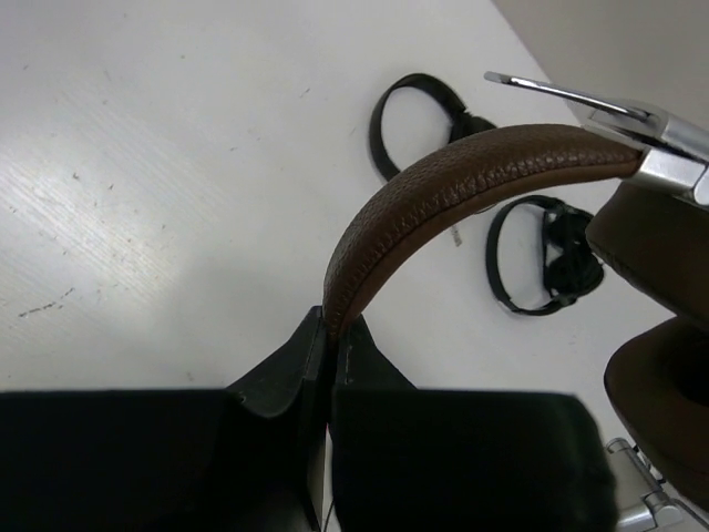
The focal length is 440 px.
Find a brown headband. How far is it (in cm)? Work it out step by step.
Location: (485, 169)
Edges: (325, 278), (588, 133)
Size in the image = √((588 − 325)² + (278 − 133)²) = 300 px
Actual size ≈ 7.0 cm
Distance = focal length × actual size ÷ size in the image = 440 × 7.0 ÷ 300 = 10.3 cm
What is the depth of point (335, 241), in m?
0.454
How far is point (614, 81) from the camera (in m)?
0.585
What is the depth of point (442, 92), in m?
0.517
